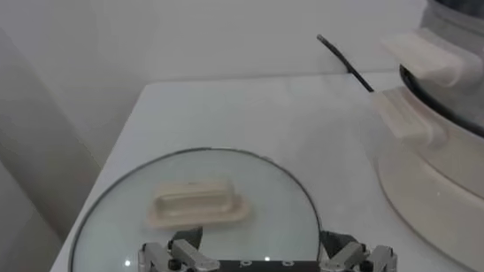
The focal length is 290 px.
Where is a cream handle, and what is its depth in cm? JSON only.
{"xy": [196, 204], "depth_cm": 30.8}
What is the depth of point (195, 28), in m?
0.569
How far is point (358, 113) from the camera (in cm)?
53.0
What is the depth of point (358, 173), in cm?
41.4
